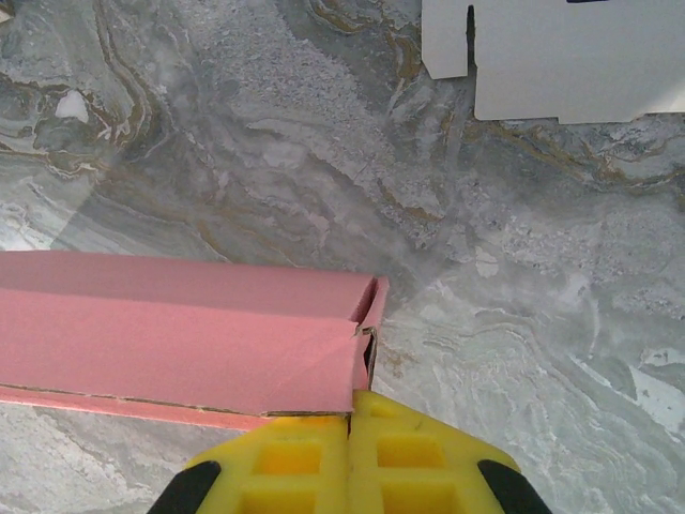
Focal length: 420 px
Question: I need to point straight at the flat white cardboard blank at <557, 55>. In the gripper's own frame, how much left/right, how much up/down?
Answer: 106 mm to the right, then 75 mm up.

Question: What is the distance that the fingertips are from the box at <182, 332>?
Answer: 43 mm.

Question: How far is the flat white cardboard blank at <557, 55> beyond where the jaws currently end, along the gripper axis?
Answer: 160 mm.

